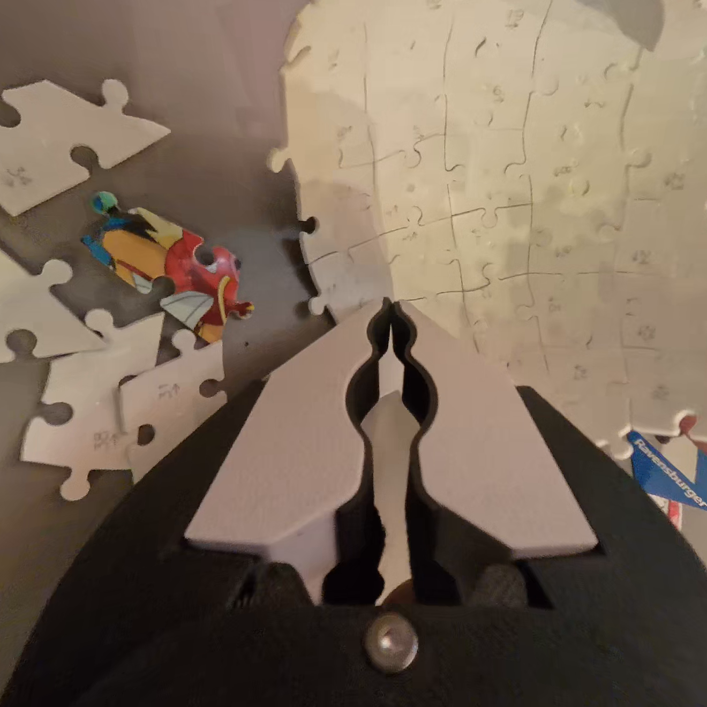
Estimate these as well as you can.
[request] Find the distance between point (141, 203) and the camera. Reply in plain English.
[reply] Depth: 11.7 centimetres.
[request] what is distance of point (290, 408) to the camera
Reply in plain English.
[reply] Its depth is about 9.0 centimetres.
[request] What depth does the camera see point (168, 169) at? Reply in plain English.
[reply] Depth: 12.0 centimetres.
